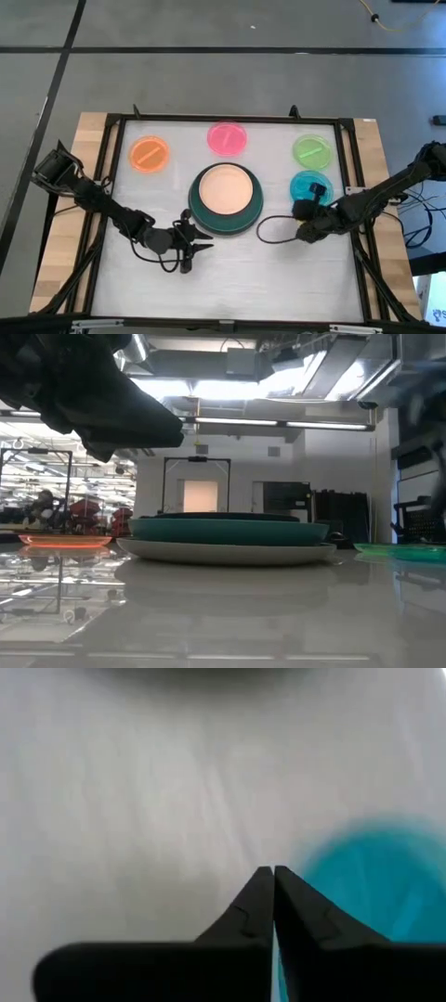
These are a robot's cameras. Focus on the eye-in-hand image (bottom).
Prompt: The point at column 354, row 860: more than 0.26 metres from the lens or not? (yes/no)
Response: no

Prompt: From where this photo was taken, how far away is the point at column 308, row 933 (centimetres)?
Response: 6.6 centimetres

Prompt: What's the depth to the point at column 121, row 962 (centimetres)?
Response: 3.6 centimetres

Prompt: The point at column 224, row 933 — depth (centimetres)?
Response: 6.2 centimetres

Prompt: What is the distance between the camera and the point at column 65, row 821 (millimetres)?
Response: 152 millimetres

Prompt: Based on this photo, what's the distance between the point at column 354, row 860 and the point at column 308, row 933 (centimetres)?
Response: 13.1 centimetres

